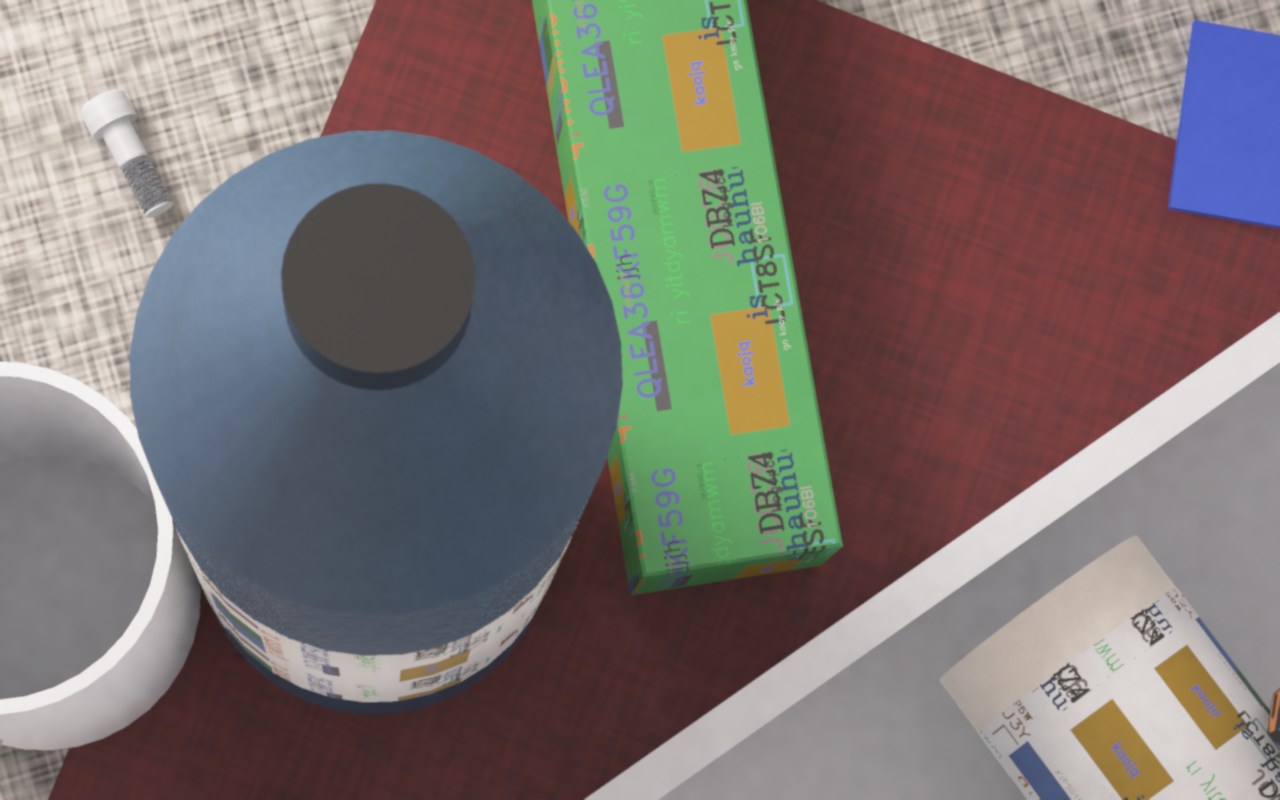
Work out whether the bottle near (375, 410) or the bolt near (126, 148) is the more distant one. It would be the bolt.
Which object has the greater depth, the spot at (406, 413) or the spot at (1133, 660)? That's the spot at (1133, 660).
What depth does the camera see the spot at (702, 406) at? Estimated at 30.6 inches.
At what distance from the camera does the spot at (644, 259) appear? Close to 30.8 inches.
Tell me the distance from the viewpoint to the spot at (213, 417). 21.6 inches or so.
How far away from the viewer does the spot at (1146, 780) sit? The depth is 28.0 inches.
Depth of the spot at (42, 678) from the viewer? The depth is 31.1 inches.
